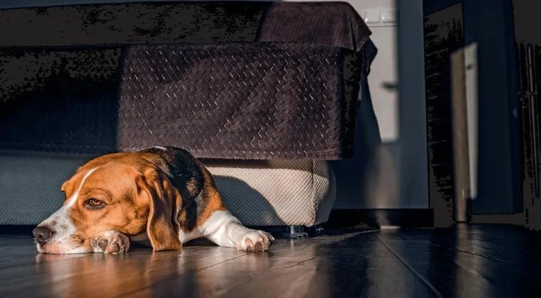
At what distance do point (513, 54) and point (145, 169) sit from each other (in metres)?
4.03

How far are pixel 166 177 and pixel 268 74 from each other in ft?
2.24

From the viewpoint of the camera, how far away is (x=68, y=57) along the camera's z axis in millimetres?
2429

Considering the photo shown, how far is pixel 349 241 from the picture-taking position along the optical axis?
7.15ft

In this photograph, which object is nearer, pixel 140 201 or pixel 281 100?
pixel 140 201

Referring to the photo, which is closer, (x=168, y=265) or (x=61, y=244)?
(x=168, y=265)

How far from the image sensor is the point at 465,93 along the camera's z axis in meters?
4.83

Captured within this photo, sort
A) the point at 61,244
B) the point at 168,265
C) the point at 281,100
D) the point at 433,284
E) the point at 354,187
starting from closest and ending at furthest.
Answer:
the point at 433,284
the point at 168,265
the point at 61,244
the point at 281,100
the point at 354,187

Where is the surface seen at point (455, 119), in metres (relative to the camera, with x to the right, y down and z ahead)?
(1.36, -0.22, 4.76)

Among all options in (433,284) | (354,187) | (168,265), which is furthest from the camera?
(354,187)

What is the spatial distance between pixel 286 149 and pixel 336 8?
65.8 inches

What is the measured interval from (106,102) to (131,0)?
2.28 m

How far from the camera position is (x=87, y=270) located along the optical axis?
1.22 m

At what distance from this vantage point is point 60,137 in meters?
2.35

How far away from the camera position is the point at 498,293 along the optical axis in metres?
0.85

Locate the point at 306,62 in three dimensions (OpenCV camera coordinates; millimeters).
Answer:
(127, -308, 2307)

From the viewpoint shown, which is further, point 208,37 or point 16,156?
point 208,37

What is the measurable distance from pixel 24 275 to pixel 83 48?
1475 mm

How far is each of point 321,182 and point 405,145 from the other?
63.4 inches

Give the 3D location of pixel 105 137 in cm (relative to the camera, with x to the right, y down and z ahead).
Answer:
(-59, -4, 230)

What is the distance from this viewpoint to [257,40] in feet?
12.3

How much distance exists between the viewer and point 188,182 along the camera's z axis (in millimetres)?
1913

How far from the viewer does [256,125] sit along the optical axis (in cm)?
227
